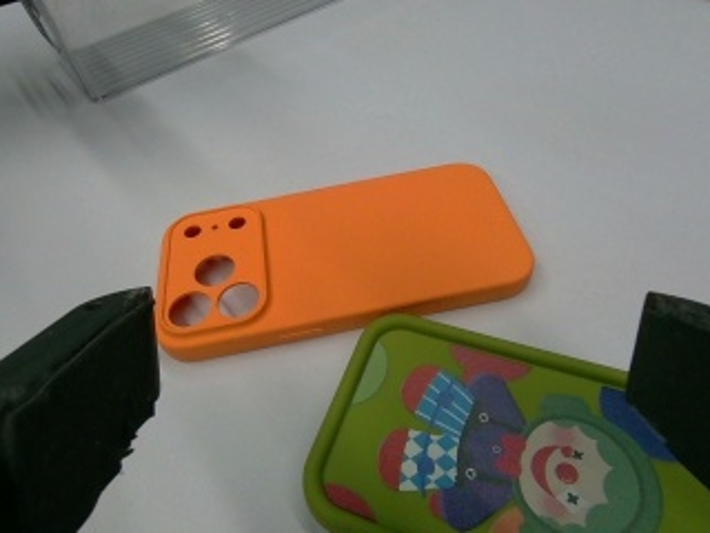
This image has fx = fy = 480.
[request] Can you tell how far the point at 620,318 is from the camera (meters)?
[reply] ~0.183 m
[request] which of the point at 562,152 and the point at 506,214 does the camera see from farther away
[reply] the point at 562,152
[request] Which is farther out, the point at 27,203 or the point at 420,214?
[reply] the point at 27,203
